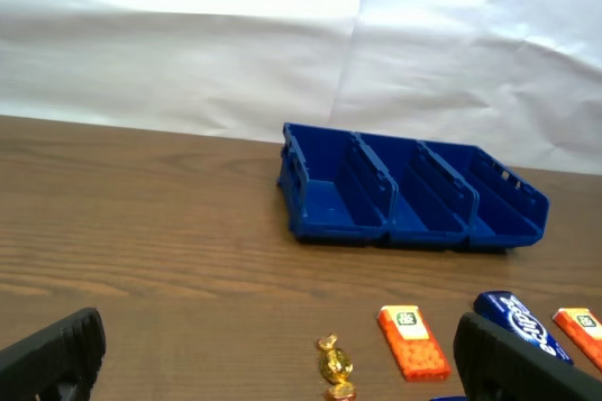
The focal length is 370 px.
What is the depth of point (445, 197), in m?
0.44
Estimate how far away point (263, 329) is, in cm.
29.8
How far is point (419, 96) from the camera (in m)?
0.61
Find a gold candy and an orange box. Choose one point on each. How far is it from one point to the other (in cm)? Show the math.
Gold candy: pixel (336, 365), depth ≈ 27.4 cm
Orange box: pixel (420, 357), depth ≈ 28.8 cm
Difference in the image plane ≈ 7.0 cm
Depth difference = 28.8 - 27.4 = 1.4 cm
Total distance = √(difference in the image plane² + depth difference²) = √(7.0² + 1.4²) = 7.1 cm
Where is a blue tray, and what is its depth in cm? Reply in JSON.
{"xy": [377, 189], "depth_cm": 40.4}
